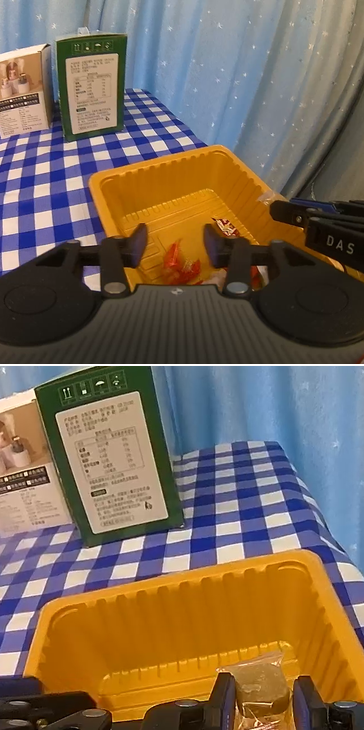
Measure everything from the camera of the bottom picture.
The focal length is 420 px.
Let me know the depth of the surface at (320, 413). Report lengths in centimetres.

Close to 69.1 cm.

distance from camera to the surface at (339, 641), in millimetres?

About 227 mm from the camera.

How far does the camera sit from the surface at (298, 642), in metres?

0.299 m.

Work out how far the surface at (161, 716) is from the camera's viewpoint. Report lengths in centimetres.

8.8 cm, roughly.

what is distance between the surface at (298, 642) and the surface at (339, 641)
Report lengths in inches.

roughly 2.9 in

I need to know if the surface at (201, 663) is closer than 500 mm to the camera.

yes

